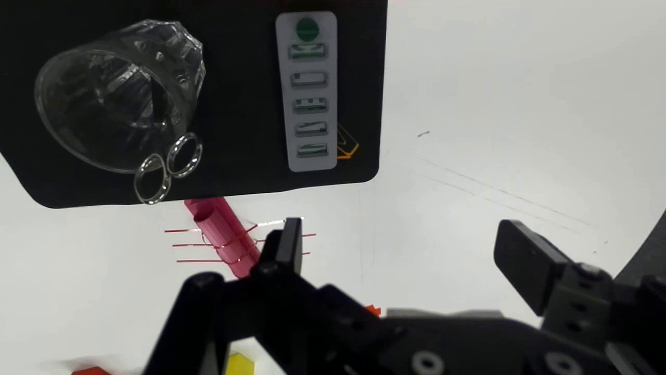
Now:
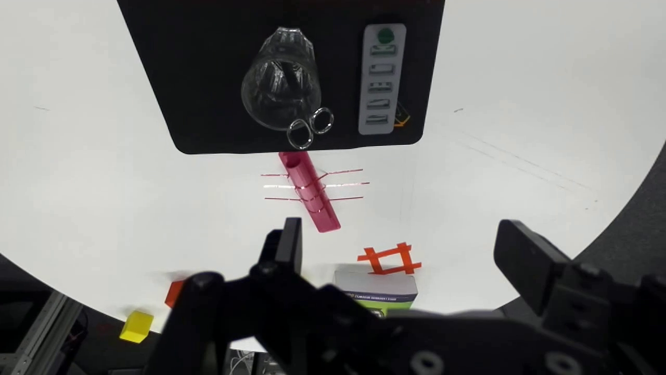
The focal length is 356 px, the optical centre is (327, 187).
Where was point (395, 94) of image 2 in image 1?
[333, 114]
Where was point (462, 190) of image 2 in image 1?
[438, 237]
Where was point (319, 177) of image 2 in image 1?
[247, 230]
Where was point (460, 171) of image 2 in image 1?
[433, 214]
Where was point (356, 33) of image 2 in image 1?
[264, 26]
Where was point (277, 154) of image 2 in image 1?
[182, 203]
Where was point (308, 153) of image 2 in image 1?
[225, 199]
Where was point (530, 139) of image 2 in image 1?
[521, 168]
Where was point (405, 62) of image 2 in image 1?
[341, 68]
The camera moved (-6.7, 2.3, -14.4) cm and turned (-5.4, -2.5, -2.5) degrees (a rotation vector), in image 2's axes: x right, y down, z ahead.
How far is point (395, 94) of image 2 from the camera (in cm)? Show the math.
Same point in image 1: (333, 114)
Lens distortion: small
Without the rotation = (333, 114) rotated by (5.4, 2.5, 2.5) degrees = (353, 79)
Shift in x = 353 - 395 = -42 px
Pixels from centre = 353 - 327 = 26 px
Depth = (focal length * move right - pixels from centre * move ahead) / shift = (356 * (-6.7) - 26 * (-14.4)) / (-42) = (-2385.2 - (-374.4)) / (-42) = -2010.8 / (-42) = 47.9 cm
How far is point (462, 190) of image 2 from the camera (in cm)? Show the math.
Same point in image 1: (438, 237)
Lens distortion: small
Without the rotation = (438, 237) rotated by (5.4, 2.5, 2.5) degrees = (453, 209)
Shift in y = 209 - 190 = 19 px
Pixels from centre = 209 - 187 = 22 px
Depth = (focal length * move down - pixels from centre * move ahead) / shift = (356 * 2.3 - 22 * (-14.4)) / 19 = (818.8 - (-316.8)) / 19 = 1135.6 / 19 = 59.8 cm
